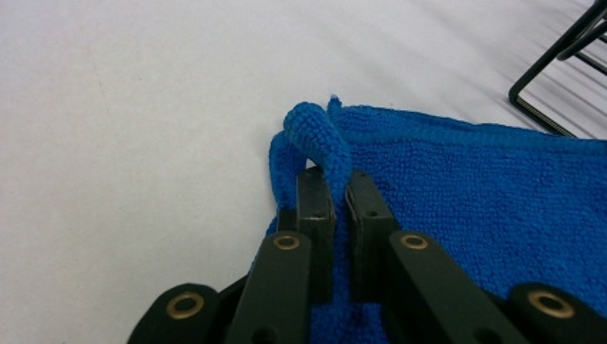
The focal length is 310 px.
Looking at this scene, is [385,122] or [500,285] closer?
[500,285]

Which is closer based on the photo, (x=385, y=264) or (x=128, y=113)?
(x=385, y=264)

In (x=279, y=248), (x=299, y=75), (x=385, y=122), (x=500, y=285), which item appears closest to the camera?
(x=279, y=248)

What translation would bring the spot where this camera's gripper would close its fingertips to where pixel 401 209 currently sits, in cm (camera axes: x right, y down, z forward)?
(2.2, 0.6, -1.4)

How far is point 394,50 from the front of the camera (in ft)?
0.518

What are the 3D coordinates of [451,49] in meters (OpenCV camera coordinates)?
(0.078, -0.064, 0.162)

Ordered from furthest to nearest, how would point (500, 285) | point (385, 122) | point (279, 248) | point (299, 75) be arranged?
point (299, 75) > point (385, 122) > point (500, 285) > point (279, 248)

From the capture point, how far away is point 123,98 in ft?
0.427

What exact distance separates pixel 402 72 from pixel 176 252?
128mm

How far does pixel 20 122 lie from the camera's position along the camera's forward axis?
0.397 ft

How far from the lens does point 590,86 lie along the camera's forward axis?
0.160 m

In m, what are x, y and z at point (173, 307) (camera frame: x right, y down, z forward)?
(-0.023, 0.024, 0.054)

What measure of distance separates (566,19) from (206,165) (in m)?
0.220

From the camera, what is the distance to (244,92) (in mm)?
137

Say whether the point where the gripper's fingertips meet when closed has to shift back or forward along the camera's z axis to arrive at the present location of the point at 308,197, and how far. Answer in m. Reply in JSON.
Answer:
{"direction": "back", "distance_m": 0.031}

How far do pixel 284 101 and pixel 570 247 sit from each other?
0.371ft

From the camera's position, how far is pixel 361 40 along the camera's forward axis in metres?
0.159

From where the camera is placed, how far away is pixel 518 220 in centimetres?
9.7

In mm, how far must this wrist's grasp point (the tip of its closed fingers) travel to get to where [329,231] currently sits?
40

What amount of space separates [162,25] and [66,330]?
0.132 m

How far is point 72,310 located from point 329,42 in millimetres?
150

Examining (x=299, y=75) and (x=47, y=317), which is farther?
(x=299, y=75)

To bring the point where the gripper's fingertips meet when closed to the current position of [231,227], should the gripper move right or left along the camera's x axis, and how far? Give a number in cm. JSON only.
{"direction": "left", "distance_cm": 3.4}

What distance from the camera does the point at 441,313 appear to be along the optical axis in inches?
1.92

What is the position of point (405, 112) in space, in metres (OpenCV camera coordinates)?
(0.041, -0.023, 0.123)

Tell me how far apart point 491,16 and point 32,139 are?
0.233 m

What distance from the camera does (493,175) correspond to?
105 millimetres
